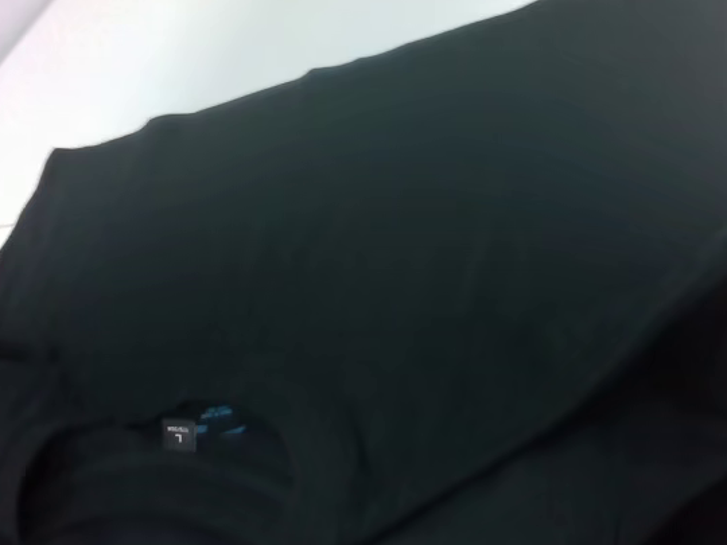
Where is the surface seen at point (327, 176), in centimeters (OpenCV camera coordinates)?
(-2.0, -5.3, 45.2)

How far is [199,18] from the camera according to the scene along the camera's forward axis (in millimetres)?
737

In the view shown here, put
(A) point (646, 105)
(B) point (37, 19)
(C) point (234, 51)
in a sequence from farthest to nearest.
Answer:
(B) point (37, 19), (C) point (234, 51), (A) point (646, 105)

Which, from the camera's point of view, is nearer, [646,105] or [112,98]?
[646,105]

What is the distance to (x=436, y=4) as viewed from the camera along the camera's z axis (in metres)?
0.548

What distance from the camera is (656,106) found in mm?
372

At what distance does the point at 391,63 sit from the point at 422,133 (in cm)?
7.7

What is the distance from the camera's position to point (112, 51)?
79.2cm

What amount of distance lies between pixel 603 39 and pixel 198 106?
0.320 m

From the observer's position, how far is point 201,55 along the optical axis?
68.5 centimetres

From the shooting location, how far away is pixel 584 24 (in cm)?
43.4

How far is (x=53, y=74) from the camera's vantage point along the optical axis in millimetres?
832

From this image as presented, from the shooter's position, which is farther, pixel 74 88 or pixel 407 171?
pixel 74 88

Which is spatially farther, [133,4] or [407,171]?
[133,4]

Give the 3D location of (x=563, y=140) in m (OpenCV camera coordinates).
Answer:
(0.094, -0.062, 0.383)

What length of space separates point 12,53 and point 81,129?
32.1cm

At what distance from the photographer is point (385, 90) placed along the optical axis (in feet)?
1.561

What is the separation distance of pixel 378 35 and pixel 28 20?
2.038ft

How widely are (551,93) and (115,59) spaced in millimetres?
502

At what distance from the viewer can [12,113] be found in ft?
2.669

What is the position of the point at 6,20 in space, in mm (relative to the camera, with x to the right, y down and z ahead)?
(-421, -297, 983)

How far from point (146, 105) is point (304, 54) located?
0.156 m

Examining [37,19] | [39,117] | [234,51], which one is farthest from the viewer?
[37,19]
